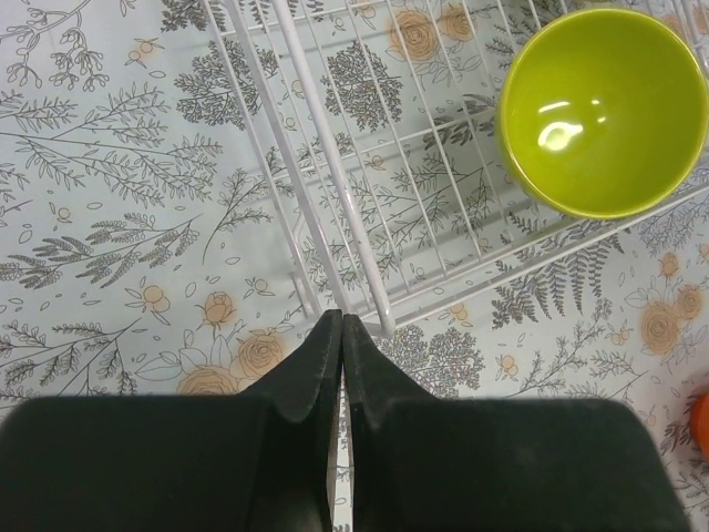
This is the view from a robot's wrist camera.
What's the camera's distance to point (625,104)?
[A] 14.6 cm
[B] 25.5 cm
B
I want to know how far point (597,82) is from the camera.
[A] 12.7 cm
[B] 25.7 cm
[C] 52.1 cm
B
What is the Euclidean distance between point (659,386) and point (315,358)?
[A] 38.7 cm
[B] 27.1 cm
A
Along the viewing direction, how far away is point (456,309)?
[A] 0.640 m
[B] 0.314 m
B
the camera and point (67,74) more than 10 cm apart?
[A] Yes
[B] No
A
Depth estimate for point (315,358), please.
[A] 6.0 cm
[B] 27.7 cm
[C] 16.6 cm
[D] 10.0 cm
D
